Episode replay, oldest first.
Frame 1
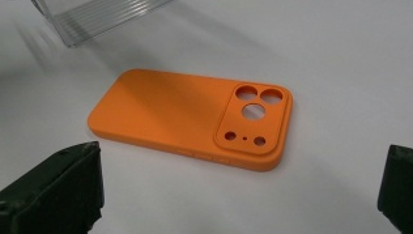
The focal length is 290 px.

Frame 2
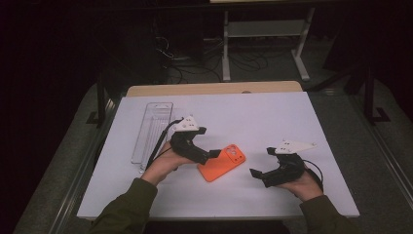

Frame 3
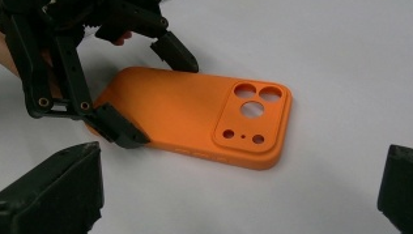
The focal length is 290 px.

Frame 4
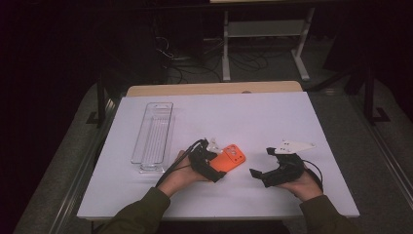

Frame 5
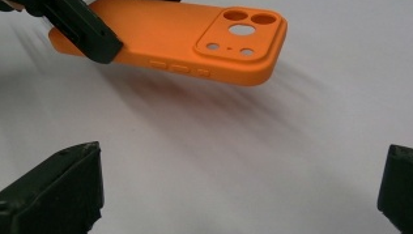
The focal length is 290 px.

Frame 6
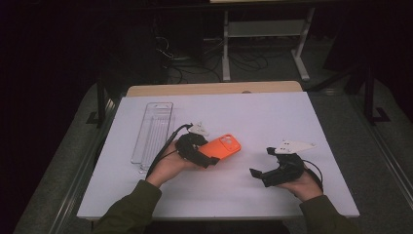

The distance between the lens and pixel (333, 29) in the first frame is 28.7cm.
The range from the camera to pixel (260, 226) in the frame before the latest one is 15.9cm.
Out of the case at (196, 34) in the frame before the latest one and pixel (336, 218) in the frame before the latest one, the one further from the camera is the case at (196, 34) in the frame before the latest one.
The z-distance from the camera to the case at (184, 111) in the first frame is 21.7cm.
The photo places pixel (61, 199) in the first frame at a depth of 6.2cm.
